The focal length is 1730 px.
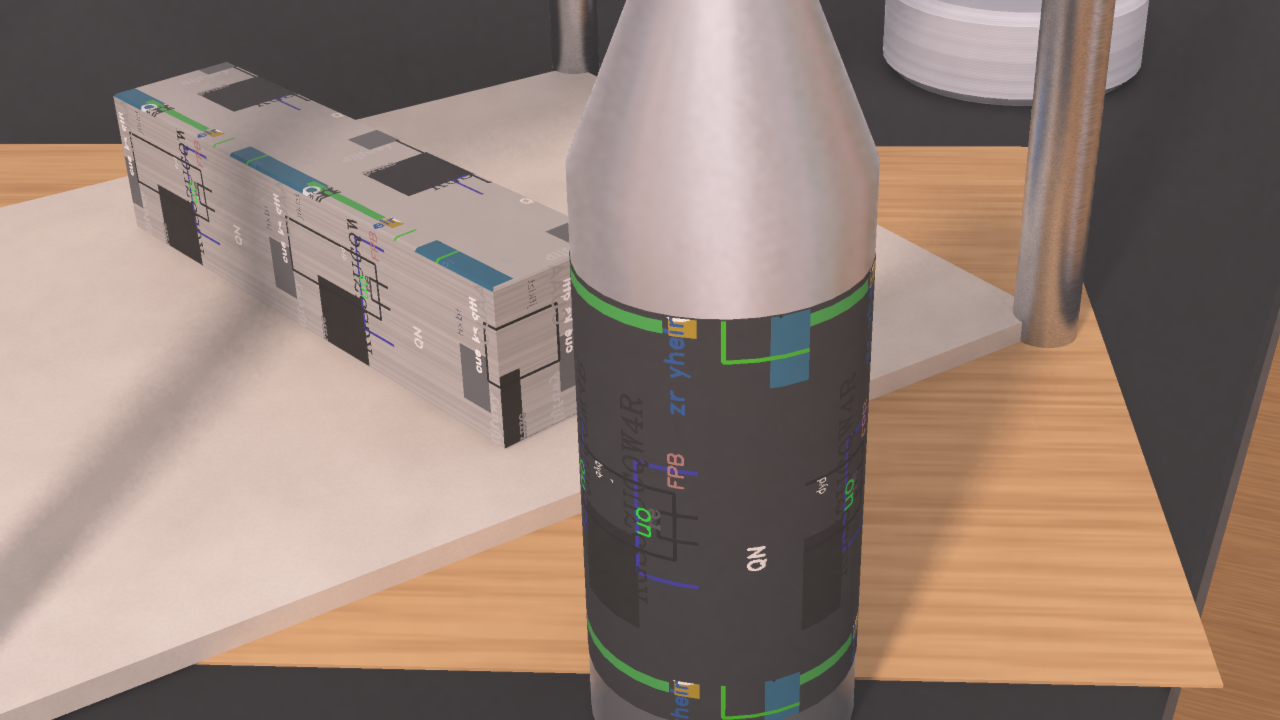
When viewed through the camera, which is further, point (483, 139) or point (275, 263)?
point (483, 139)

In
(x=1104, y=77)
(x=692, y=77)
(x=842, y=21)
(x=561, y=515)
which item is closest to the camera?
(x=692, y=77)

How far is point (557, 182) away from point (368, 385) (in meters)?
0.14

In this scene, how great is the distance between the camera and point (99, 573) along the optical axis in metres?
0.38

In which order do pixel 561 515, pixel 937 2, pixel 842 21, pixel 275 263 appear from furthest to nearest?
pixel 842 21
pixel 937 2
pixel 275 263
pixel 561 515

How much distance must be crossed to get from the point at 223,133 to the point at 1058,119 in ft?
0.75

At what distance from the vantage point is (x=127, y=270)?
513 mm

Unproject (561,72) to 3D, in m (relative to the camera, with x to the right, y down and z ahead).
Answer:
(-0.029, -0.108, 0.650)

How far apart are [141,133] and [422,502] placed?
0.579 ft

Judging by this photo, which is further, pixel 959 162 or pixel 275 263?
pixel 959 162

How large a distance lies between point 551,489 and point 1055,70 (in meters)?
0.16

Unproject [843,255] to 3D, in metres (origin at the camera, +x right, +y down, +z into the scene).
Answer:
(0.033, -0.017, 0.282)

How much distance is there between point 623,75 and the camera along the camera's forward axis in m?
0.28

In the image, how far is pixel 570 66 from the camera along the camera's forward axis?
2.125 ft

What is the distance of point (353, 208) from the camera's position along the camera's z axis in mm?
441

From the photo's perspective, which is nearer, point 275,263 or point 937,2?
point 275,263

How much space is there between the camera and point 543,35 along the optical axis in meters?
0.71

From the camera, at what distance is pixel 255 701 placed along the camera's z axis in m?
0.35

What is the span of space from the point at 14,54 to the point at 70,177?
0.14 m

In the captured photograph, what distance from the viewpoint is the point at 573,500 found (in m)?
0.41

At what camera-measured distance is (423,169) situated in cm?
46.2

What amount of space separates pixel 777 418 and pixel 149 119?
28.3cm

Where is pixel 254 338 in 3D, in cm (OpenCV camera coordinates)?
(-10.6, -0.6, 47.5)
